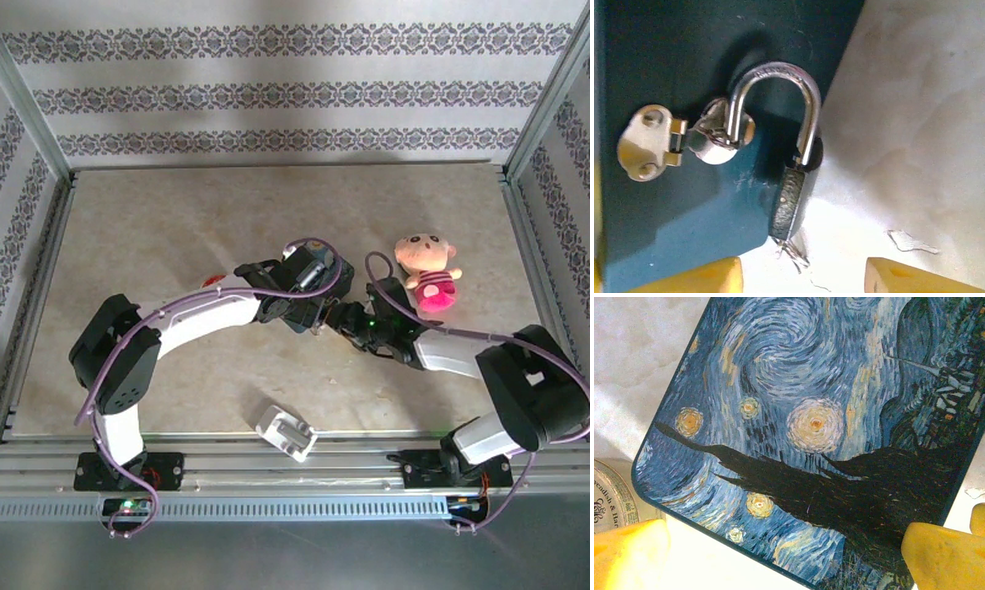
**Question:** How far apart sideways are the gripper tips and the key at (798, 258), and in what direction in cm? Use a full sentence.
**Answer:** The horizontal offset in the image from the tool tip to the key at (798, 258) is 0.2 cm left.

**Question:** I'm trying to aim at the padlock at (790, 197) — tell me the sideways and up/down shift. (in cm) Use a full sentence.
**Answer:** To face the padlock at (790, 197) head-on, the hand should translate 0.5 cm left and 1.4 cm up.

**Question:** What left/right and up/down correction puts the silvery hasp at (650, 142) dead ahead of the jaws in cm? Use a full sentence.
**Answer:** The end effector points straight at the silvery hasp at (650, 142) after shifting 3.8 cm left and 4.3 cm up.

**Question:** How far past the fingertips, in the pointing direction, is the padlock at (790, 197) in cm? Use a full sentence.
**Answer:** The approach-axis offset between the TCP and the padlock at (790, 197) is 2.1 cm.

**Question:** Estimate how much forward motion is left before the fingertips draw level with the key at (798, 258). (in cm) Use a full sentence.
**Answer:** In the gripper's forward direction, the gap from the tips to the key at (798, 258) measures 3.9 cm.

